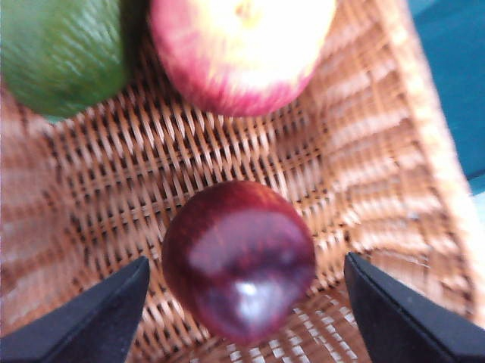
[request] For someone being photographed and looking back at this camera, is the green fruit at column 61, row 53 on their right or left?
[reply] right
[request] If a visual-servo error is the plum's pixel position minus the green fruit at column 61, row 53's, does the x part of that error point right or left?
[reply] right
